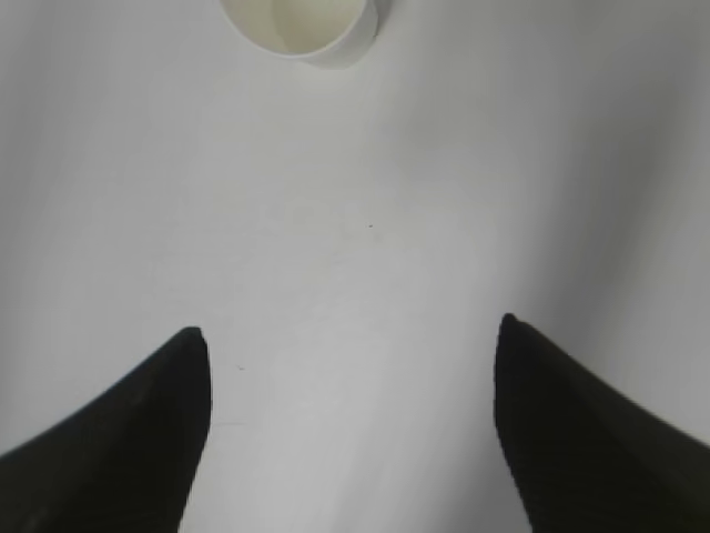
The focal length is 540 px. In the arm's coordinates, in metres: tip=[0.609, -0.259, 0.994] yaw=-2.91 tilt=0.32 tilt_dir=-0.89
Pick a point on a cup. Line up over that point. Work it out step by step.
Cup: pixel (318, 30)
Where the gripper would land: (393, 242)
Offset right in the image ≈ -0.043 m
Offset up in the image ≈ 0.118 m
Image right, in the arm's axes = (cos(yaw), sin(yaw)) = (cos(-2.91), sin(-2.91)) = (-0.973, -0.230)
Image up, in the arm's axes = (-sin(yaw), cos(yaw)) = (0.230, -0.973)
Move = offset right × image right + offset up × image up = -0.043 × (-0.973, -0.230) + 0.118 × (0.230, -0.973) = (0.069, -0.105) m
New position = tip + move = (0.609, -0.259) + (0.069, -0.105) = (0.678, -0.364) m
Distance to move = √(0.069² + (-0.105)²) = 0.126 m
Lined up already (within 0.02 m)? 0.126 ≥ 0.02, so no
